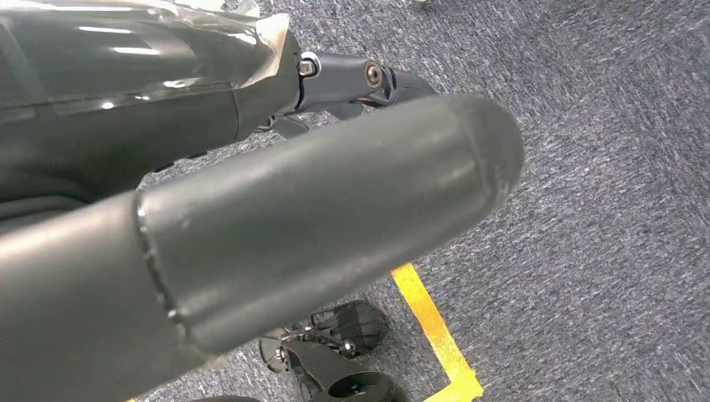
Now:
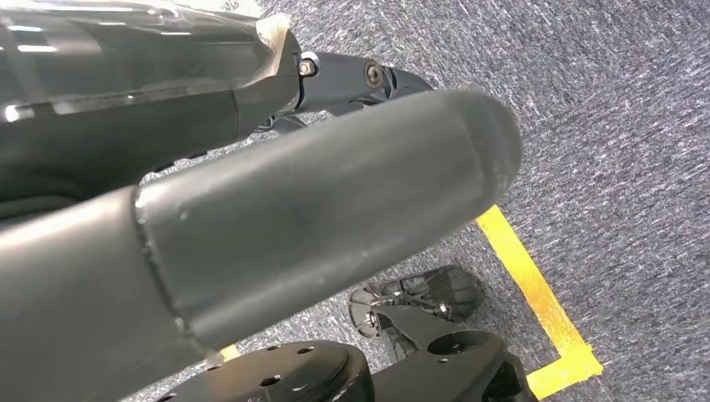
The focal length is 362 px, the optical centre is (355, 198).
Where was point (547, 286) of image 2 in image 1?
[441, 318]
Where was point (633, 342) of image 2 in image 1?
[506, 366]
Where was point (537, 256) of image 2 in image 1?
[434, 292]
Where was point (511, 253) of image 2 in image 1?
[411, 289]
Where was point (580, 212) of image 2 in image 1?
[468, 254]
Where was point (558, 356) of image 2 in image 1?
[449, 381]
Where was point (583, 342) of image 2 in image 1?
[469, 368]
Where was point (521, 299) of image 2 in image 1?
[419, 331]
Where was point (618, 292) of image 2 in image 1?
[496, 323]
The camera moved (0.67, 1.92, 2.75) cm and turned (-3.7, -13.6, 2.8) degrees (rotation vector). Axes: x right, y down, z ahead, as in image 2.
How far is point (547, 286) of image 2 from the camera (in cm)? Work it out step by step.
Match in image 1: (441, 318)
Lens distortion: small
With the camera's turn undone = (441, 318) rotated by (3.7, 13.6, -2.8) degrees = (542, 295)
Parallax in y = 295 - 286 = 9 px, too small to triangulate
Depth by eye ≈ 42.3 cm
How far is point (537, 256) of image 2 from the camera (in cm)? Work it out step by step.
Match in image 1: (434, 292)
Lens distortion: small
With the camera's turn undone = (434, 292) rotated by (3.7, 13.6, -2.8) degrees = (533, 268)
Parallax in y = 268 - 256 = 12 px
Pixels from centre = 268 - 198 = 70 px
Depth = (focal length * move down - pixels from centre * move ahead) / parallax = (362 * 1.92 - 70 * 2.75) / 12 = (695.04 - 192.5) / 12 = 502.54 / 12 = 41.9 cm
